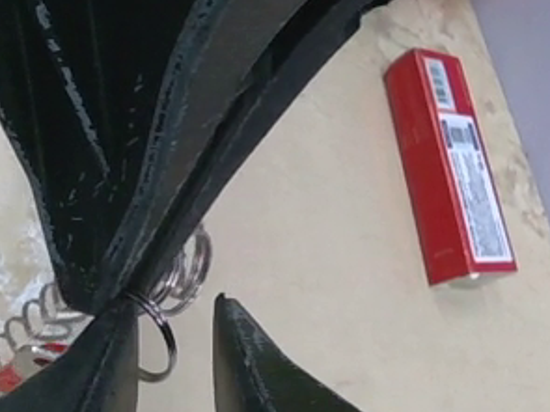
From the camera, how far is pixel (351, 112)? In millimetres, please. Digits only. 601
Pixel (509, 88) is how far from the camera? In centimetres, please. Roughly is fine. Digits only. 71
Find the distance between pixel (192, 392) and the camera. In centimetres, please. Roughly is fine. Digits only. 45
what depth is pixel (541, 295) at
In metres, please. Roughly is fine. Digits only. 0.64
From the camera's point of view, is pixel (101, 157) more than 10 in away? no
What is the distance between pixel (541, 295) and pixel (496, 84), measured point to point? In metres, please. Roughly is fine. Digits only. 0.20
